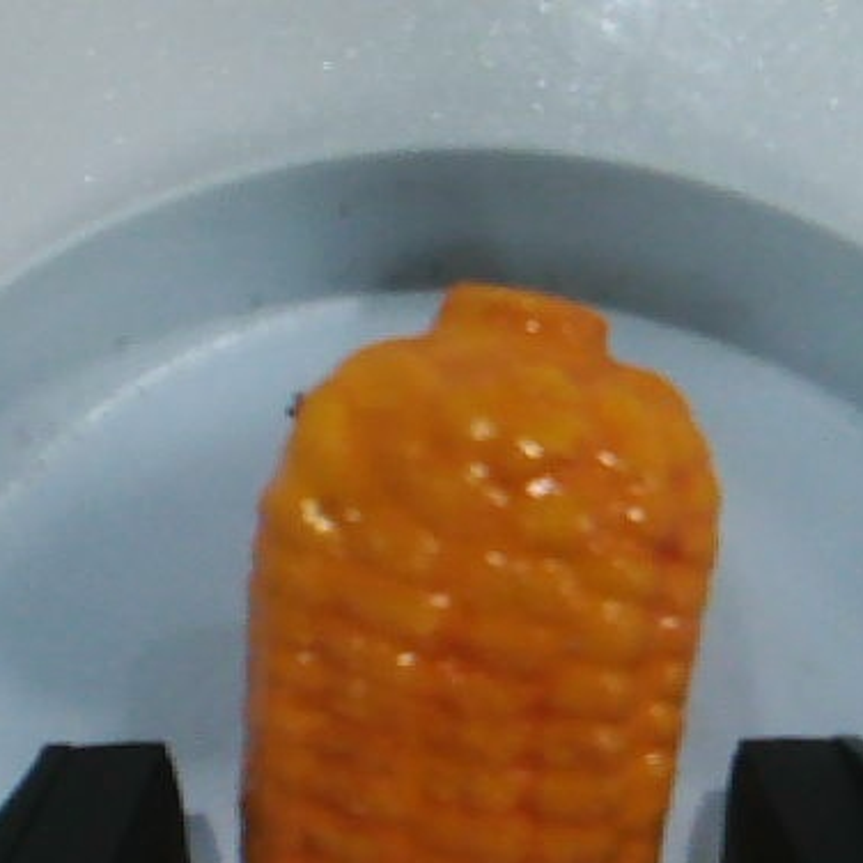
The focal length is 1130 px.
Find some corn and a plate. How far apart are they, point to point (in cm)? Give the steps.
Corn: pixel (492, 499), depth ≈ 9.7 cm
Plate: pixel (3, 574), depth ≈ 14.5 cm
Gap in the image plane ≈ 6.0 cm
Depth gap = 14.5 - 9.7 = 4.8 cm
Straight-line distance = sqrt(gap in the image plane^2 + depth gap^2) = sqrt(6.0^2 + 4.8^2) = 7.7 cm
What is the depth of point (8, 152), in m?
0.144
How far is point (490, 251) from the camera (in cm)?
13.6
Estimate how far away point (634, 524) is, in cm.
9.8
